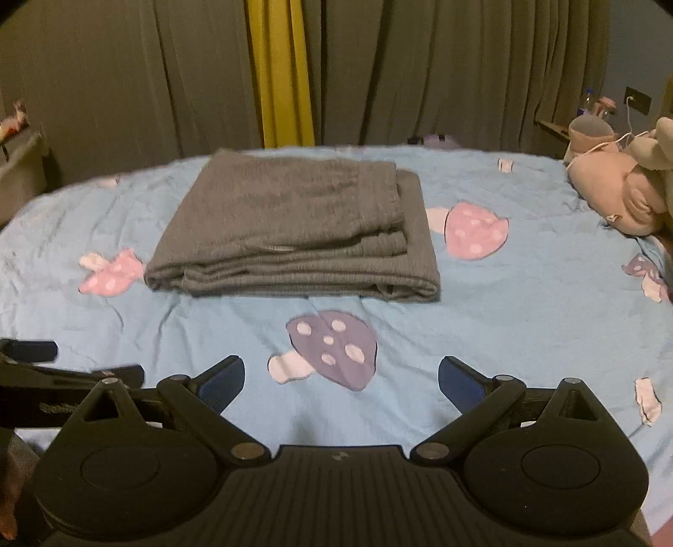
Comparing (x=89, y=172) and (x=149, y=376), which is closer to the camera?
(x=149, y=376)

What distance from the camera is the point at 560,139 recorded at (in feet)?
3.190

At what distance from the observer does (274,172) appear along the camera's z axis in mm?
430

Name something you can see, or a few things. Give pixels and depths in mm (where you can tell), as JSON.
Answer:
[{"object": "plush toy", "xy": [623, 189]}, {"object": "yellow strip", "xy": [280, 76], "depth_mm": 1003}]

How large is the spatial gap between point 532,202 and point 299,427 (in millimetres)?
505

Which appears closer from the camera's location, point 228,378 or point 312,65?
point 228,378

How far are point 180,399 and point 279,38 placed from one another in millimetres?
1286

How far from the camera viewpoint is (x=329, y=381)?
0.254 metres

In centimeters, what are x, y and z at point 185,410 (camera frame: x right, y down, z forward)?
(-4.0, 3.2, 6.9)

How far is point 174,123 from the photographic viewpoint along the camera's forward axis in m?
1.123

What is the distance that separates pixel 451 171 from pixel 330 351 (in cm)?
43.7

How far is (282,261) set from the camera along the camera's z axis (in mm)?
318

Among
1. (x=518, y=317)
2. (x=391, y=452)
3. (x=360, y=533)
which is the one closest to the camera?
(x=360, y=533)

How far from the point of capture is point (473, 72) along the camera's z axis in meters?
1.014

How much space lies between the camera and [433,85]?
1084 mm

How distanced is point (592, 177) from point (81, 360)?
855 mm

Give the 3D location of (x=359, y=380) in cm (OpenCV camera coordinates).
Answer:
(1.5, 8.0, 25.6)

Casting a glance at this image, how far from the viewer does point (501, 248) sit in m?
0.378
